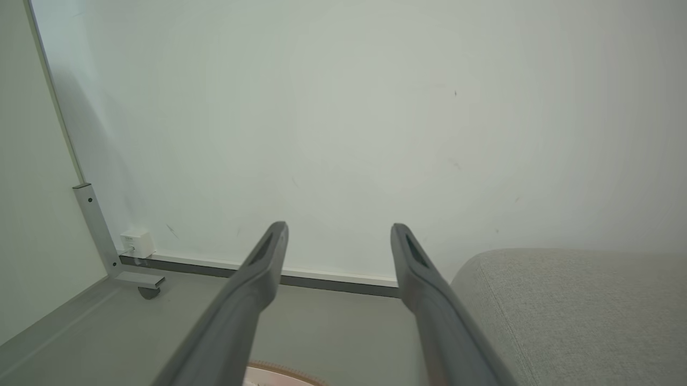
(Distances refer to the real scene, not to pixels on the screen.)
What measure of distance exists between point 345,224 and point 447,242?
0.946 ft

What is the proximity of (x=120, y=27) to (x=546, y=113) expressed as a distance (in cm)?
106.7

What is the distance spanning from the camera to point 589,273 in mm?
354

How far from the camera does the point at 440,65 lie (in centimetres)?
56.4

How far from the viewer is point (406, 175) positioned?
26.49 inches

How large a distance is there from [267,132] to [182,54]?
287 mm

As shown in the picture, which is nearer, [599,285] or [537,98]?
[599,285]

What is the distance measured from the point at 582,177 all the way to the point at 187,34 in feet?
3.315

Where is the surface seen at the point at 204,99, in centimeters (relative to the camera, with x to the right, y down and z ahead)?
(-36.8, -30.6, 70.0)

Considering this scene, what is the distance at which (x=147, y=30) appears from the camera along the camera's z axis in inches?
25.71

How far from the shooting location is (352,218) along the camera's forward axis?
0.751 meters

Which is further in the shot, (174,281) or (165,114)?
(174,281)

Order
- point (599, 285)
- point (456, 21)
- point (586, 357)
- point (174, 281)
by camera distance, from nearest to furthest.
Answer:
point (586, 357), point (599, 285), point (456, 21), point (174, 281)

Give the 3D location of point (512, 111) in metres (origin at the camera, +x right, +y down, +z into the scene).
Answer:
(0.375, -0.225, 0.569)

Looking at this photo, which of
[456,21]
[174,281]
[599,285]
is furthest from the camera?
[174,281]

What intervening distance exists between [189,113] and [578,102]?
37.07 inches

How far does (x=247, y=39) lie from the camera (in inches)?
24.40

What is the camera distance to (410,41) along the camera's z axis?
55.6 centimetres

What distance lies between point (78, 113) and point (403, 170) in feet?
3.343

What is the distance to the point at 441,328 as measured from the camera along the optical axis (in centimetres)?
7.0

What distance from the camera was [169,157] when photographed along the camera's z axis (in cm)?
79.2

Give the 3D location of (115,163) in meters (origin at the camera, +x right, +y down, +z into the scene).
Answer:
(-0.740, -0.166, 0.842)

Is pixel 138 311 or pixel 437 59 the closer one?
pixel 437 59
